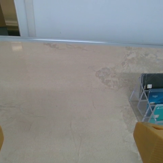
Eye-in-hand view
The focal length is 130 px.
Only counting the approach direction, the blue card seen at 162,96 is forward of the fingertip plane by 17.1 centimetres.
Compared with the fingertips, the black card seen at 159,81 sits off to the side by 20.8 centimetres right.
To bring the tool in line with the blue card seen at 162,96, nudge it right.
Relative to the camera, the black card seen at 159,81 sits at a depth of 29.6 centimetres.
